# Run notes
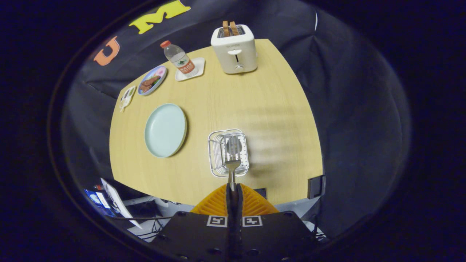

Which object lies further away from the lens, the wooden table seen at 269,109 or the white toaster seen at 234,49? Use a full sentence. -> Looking at the wooden table seen at 269,109 and the white toaster seen at 234,49, the one further back is the wooden table.
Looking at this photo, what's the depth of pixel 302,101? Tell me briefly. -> The depth at pixel 302,101 is 33.7 centimeters.
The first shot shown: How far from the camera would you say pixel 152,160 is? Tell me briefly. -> Pixel 152,160 is at a depth of 36.2 centimeters.
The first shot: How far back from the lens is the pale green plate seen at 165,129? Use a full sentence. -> In camera coordinates, the pale green plate seen at 165,129 has a depth of 37.2 centimeters.
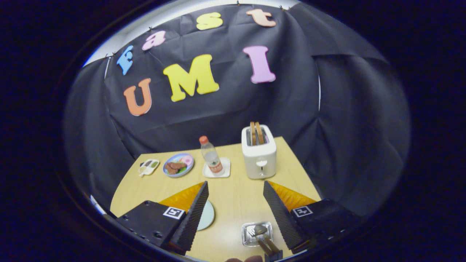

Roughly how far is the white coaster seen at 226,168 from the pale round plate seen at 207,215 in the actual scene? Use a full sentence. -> The distance separating the white coaster seen at 226,168 and the pale round plate seen at 207,215 is roughly 28.6 centimeters.
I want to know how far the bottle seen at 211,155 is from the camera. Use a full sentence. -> The camera's distance to the bottle seen at 211,155 comes out to 43.5 centimeters.
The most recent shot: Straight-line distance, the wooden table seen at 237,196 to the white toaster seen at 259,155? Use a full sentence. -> The distance of the wooden table seen at 237,196 from the white toaster seen at 259,155 is about 21.5 centimeters.
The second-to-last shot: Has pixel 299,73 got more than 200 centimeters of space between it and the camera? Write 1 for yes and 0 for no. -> 0
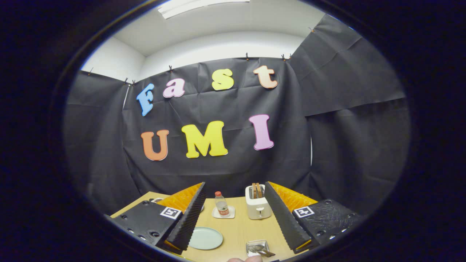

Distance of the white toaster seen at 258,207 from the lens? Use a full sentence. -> The distance between the lens and the white toaster seen at 258,207 is 43.0 centimeters.
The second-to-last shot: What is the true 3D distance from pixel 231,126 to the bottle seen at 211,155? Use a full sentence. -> The distance from pixel 231,126 to the bottle seen at 211,155 is 40.7 centimeters.
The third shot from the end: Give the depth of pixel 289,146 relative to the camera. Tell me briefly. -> Pixel 289,146 lies at roughly 31.6 centimeters from the camera.
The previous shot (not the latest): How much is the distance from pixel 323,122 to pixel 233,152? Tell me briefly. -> Pixel 323,122 and pixel 233,152 sit about 66.1 centimeters from each other.
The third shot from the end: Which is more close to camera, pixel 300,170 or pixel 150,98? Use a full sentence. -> Comparing how far pixel 300,170 and pixel 150,98 are from the camera, the nearer is pixel 300,170.
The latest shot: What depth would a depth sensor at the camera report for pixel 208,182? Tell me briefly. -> The image puts pixel 208,182 at a depth of 86.8 centimeters.
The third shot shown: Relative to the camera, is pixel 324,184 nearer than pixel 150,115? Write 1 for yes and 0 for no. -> 1
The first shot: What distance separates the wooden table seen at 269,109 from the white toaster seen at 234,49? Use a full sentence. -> Taking depth into account, the wooden table seen at 269,109 and the white toaster seen at 234,49 are 23.5 centimeters apart.
